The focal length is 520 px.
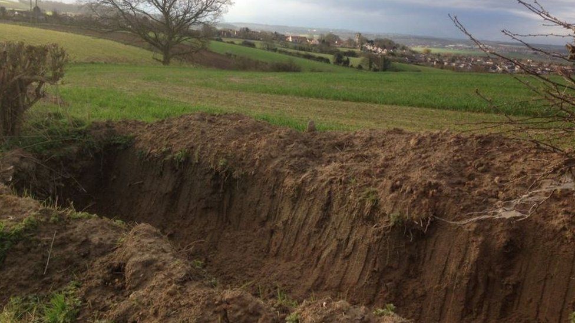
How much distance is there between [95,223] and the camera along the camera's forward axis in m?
5.41

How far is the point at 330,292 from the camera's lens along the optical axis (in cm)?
541

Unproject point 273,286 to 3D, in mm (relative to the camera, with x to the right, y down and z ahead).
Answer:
(-158, 1371, 5637)

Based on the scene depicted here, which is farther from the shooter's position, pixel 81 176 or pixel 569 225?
pixel 81 176

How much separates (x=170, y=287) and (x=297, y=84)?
973 inches

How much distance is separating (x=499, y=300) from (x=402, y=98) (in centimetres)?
1772

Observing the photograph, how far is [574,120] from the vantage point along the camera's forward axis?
437cm

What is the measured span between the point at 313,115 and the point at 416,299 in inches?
474

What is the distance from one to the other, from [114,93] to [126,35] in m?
39.3

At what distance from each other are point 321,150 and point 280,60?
133 ft

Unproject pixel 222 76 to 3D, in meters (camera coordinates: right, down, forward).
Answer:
(-3.96, -5.24, 31.64)

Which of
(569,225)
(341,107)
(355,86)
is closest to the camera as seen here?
(569,225)

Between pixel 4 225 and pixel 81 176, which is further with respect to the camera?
pixel 81 176

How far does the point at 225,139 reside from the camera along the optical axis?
753 centimetres

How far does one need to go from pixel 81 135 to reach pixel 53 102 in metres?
2.05

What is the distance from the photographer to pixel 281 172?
6.57m

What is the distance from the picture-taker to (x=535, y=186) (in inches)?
201

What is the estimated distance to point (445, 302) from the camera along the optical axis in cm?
492

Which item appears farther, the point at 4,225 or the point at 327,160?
the point at 327,160

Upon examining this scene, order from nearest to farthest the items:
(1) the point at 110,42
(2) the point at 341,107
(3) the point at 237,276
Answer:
(3) the point at 237,276 → (2) the point at 341,107 → (1) the point at 110,42

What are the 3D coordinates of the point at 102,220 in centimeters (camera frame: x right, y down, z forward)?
(-197, 64, 551)

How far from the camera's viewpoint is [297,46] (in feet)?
199

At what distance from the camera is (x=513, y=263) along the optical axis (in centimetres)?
475
